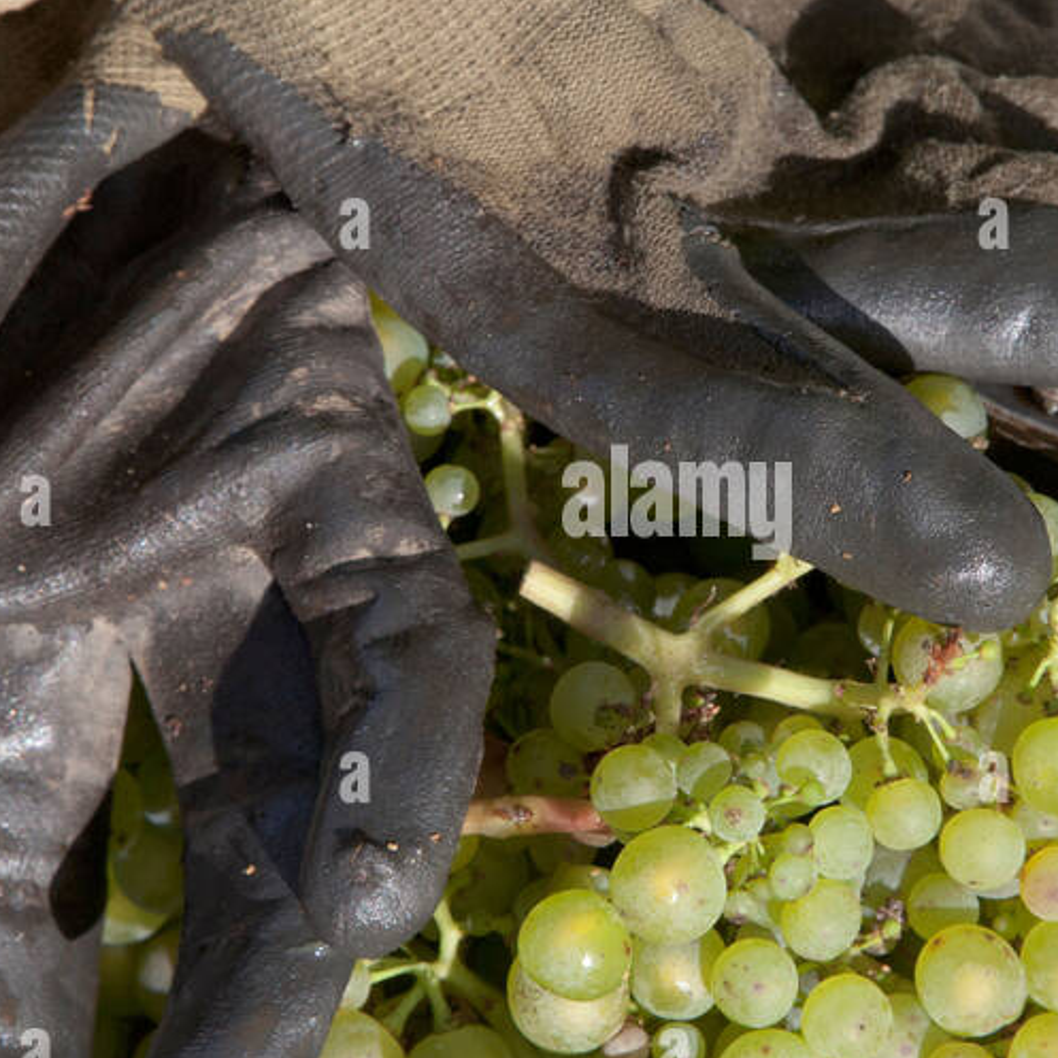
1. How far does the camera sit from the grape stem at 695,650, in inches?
Approx. 15.2 in.
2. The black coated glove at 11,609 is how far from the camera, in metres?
Approx. 0.404 m.
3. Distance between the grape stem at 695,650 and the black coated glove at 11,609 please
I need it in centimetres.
Approx. 9.5 cm.
